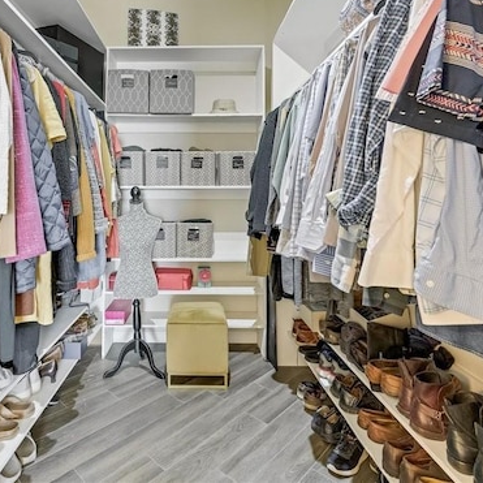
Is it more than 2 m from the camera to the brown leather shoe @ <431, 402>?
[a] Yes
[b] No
b
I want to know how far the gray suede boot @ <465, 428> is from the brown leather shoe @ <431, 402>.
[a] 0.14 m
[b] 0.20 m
a
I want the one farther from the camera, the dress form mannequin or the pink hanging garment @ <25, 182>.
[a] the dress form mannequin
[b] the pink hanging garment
a
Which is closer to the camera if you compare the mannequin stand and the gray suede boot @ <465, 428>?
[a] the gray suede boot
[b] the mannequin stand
a
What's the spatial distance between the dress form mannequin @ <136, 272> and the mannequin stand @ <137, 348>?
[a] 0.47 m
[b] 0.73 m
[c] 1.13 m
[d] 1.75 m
a
